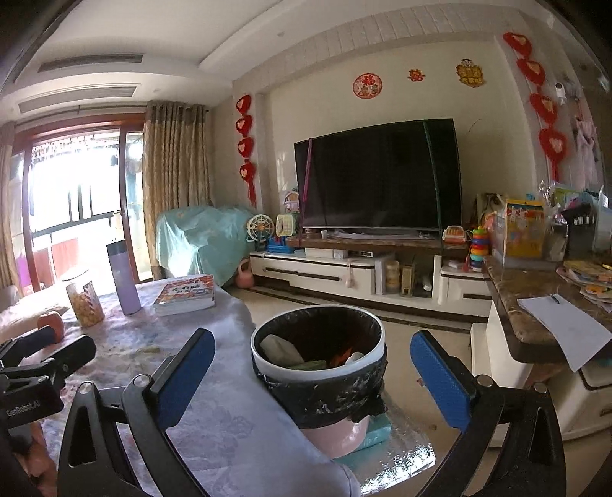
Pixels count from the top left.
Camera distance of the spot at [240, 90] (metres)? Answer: Approximately 2.010 metres
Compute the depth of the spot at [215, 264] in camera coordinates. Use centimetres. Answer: Approximately 184.0 centimetres
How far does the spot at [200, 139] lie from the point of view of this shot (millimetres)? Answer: Approximately 2464 millimetres
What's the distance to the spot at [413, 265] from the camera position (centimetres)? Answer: Approximately 135.1 centimetres
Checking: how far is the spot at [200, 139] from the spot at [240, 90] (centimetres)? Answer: Approximately 83.8 centimetres
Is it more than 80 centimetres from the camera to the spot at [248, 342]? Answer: No
